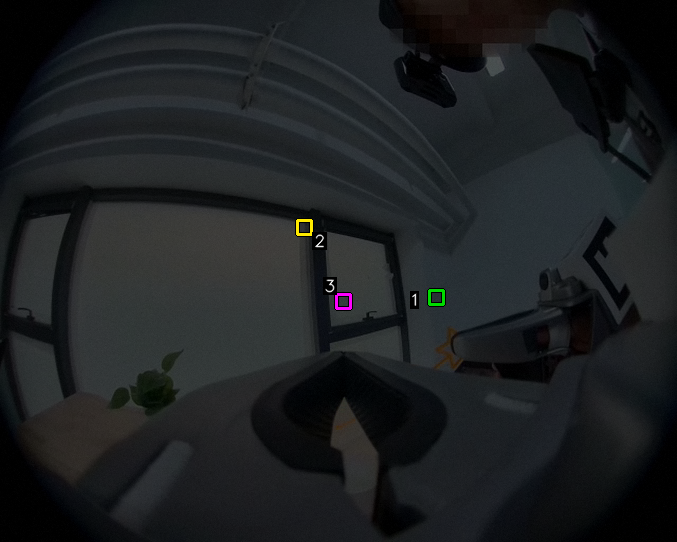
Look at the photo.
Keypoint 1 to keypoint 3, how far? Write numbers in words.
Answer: ninety-one centimetres
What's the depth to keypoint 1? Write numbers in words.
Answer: one hundred thirty-five centimetres
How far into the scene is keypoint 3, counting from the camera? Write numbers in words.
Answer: one hundred twelve centimetres
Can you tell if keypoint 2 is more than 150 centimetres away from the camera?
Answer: no
